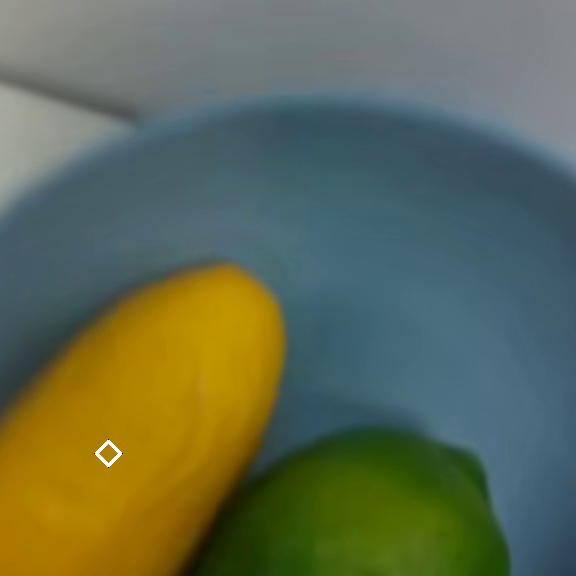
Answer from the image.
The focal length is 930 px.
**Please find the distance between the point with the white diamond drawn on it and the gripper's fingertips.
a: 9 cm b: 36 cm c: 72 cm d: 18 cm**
a

